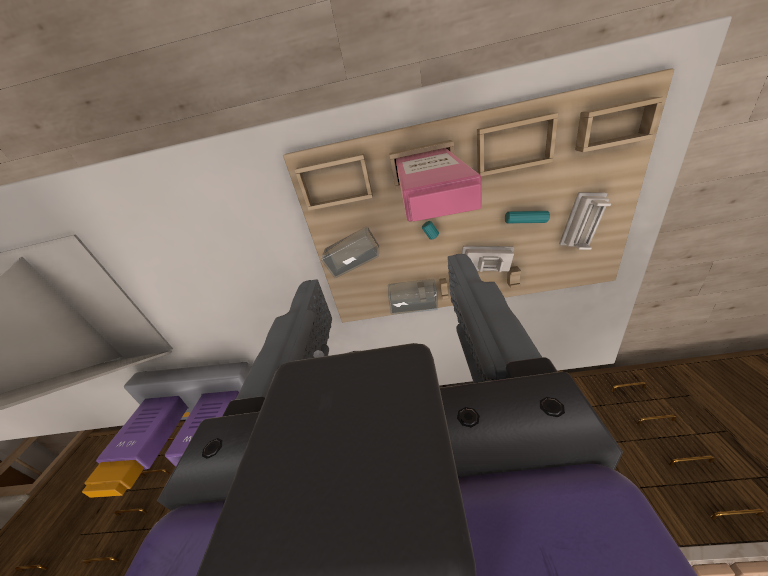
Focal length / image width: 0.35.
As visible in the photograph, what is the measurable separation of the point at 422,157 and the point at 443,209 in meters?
0.105

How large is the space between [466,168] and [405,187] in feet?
0.154

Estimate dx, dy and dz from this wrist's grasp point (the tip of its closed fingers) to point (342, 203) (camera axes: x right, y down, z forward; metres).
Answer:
(-0.045, -0.089, 0.146)

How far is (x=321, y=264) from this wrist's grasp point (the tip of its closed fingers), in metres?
0.214

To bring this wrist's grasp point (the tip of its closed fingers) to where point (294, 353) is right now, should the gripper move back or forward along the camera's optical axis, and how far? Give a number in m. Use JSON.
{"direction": "back", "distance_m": 0.050}

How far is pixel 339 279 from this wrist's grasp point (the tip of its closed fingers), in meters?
0.216

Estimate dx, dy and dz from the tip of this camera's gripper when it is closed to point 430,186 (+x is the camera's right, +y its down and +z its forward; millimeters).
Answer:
(28, -65, 25)

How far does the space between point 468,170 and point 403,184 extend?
0.044 meters

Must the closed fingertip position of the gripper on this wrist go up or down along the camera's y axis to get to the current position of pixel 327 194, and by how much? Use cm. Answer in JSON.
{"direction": "up", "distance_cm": 10.0}

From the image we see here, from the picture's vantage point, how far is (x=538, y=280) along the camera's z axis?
0.368 m

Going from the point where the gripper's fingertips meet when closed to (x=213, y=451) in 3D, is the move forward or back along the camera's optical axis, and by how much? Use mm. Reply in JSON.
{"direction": "back", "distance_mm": 90}

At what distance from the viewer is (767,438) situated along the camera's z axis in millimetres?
1153

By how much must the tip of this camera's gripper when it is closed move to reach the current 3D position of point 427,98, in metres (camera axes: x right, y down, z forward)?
(0.039, -0.176, 0.111)

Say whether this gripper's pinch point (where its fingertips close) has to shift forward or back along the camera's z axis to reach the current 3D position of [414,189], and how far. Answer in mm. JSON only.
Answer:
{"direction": "forward", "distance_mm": 26}

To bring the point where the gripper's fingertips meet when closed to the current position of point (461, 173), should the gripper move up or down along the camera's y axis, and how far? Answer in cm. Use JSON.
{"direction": "up", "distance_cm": 7.6}

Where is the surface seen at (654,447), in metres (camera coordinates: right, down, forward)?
(1.124, 0.663, 1.205)

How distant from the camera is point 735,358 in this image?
145.4cm

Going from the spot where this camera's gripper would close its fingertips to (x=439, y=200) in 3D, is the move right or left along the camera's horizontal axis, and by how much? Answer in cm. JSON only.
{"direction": "right", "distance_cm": 3.3}

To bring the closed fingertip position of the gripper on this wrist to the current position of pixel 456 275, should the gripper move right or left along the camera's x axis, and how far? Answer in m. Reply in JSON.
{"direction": "right", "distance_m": 0.031}

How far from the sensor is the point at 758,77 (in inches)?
37.10
